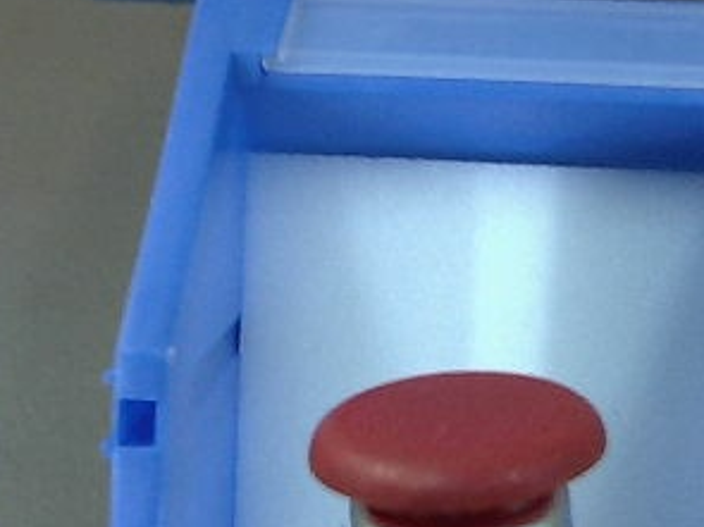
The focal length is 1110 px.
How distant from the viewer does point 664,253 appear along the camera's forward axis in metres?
0.34

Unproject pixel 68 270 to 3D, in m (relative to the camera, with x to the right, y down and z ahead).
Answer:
(-0.096, 0.002, 0.379)

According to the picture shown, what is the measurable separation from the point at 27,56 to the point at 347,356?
0.15 metres

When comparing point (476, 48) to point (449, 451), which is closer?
point (449, 451)

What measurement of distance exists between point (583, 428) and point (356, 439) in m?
0.03

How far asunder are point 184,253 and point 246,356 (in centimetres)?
9.6

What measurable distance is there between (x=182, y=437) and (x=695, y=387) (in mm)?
171

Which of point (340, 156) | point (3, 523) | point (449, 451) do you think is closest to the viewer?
point (449, 451)

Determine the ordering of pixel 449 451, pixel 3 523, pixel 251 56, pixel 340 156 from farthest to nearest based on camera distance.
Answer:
pixel 3 523, pixel 340 156, pixel 251 56, pixel 449 451

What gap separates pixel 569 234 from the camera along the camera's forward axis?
1.134 ft

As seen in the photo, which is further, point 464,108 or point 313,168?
point 313,168

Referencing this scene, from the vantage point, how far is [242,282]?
0.34m

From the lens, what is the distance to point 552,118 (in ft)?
1.04

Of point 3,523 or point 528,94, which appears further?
point 3,523

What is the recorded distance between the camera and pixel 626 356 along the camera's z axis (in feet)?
1.14

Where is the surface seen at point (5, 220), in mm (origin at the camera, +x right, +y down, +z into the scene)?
(-116, -15, 378)

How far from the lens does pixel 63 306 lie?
38.0cm

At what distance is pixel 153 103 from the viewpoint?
1.221 feet

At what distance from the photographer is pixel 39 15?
1.214 ft

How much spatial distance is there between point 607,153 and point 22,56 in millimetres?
194

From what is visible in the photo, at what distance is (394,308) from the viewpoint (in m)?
0.35

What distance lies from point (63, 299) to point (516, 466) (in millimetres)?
266

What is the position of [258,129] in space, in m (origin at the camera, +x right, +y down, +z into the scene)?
(-0.028, -0.040, 0.330)
